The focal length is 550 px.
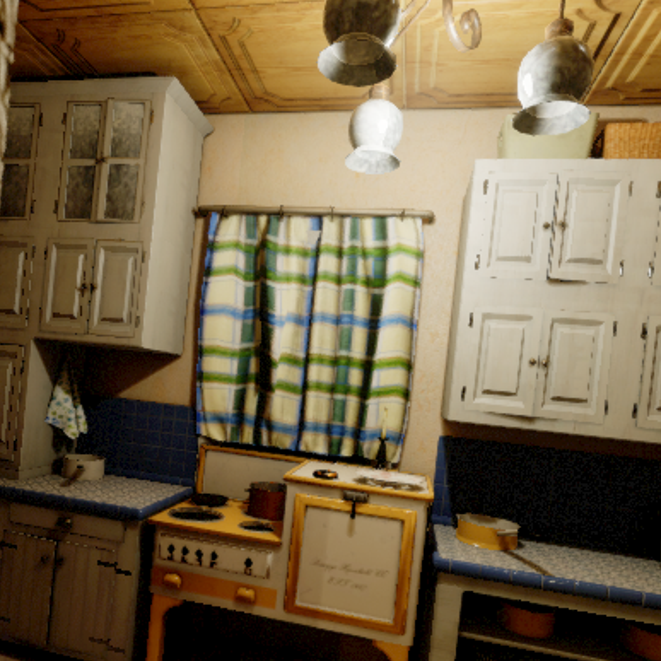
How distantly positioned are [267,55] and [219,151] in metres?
0.68

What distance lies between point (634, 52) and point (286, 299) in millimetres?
1788

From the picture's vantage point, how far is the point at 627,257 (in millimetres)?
2357

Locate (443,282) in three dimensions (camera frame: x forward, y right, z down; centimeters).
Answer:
(292, 56, -23)

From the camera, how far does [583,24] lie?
2.35m

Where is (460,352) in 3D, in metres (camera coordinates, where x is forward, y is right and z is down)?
(2.40, 0.54, 0.11)

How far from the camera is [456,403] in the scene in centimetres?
237

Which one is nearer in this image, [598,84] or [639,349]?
[639,349]

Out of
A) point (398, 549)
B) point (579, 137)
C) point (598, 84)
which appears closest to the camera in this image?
point (398, 549)

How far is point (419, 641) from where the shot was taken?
271 cm

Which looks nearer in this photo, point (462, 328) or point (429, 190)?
point (462, 328)

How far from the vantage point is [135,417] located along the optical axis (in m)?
3.03

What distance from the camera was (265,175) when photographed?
10.2ft

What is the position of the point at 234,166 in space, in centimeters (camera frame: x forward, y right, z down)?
(315, -55, -90)

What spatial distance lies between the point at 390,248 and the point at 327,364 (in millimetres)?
667

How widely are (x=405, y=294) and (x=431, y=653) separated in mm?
1625

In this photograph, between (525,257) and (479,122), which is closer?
(525,257)

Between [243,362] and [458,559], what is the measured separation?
147 cm

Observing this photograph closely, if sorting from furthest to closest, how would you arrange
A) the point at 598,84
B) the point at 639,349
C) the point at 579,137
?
1. the point at 598,84
2. the point at 579,137
3. the point at 639,349

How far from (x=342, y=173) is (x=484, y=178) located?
2.80ft

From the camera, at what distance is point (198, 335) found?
2990 millimetres

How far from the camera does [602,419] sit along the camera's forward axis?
2.28 metres

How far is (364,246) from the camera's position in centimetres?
294
